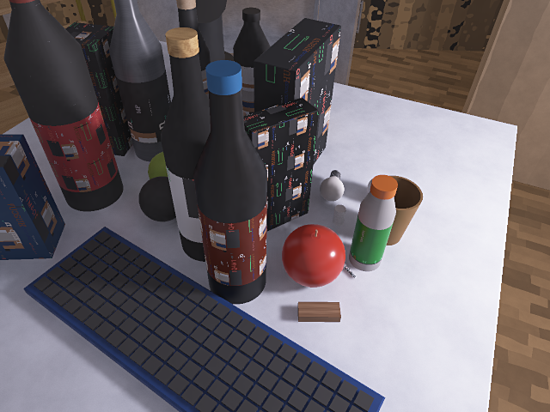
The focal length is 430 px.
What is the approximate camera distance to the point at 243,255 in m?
0.484

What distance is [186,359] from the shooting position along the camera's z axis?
1.570ft

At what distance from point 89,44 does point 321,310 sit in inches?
19.39

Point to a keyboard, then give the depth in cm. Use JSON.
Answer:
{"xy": [188, 336], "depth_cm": 50.1}

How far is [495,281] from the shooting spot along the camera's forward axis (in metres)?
0.584

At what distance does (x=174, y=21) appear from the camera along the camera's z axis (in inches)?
78.84

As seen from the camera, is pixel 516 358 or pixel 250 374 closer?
pixel 250 374

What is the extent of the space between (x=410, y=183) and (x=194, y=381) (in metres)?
0.376

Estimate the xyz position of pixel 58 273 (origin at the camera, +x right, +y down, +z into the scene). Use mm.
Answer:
(-279, 87, 557)

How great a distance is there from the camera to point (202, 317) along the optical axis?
516 mm

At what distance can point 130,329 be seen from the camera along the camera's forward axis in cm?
50.3

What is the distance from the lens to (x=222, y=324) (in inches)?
20.10

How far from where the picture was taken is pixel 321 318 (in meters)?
0.528

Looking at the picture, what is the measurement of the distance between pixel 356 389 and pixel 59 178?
0.487 m

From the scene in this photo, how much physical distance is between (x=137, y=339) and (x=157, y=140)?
0.349 meters

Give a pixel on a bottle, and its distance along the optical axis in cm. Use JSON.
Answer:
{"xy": [374, 224], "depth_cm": 52.7}

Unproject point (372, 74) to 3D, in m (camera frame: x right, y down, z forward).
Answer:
(0.607, -0.821, 2.697)

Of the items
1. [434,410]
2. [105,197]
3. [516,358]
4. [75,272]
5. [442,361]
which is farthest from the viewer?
[516,358]

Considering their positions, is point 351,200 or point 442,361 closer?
point 442,361

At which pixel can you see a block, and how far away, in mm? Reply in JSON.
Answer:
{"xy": [319, 312], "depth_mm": 530}
